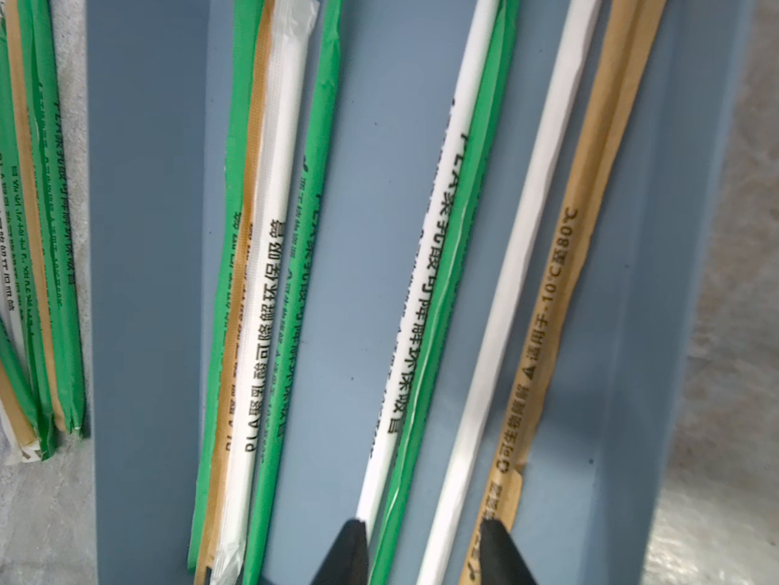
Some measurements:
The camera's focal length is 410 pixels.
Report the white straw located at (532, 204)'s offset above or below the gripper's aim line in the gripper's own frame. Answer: Up by 6.1 cm.
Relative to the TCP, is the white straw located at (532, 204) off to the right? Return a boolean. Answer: True
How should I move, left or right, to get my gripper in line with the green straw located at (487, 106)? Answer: Right.
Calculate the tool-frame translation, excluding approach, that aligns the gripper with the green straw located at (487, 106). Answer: Right by 1.4 cm and up by 8.3 cm.
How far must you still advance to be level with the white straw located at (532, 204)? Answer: Around 5.1 cm.
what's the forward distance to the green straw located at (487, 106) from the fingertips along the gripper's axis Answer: Around 6.5 cm.
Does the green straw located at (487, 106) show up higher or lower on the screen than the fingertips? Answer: Higher.
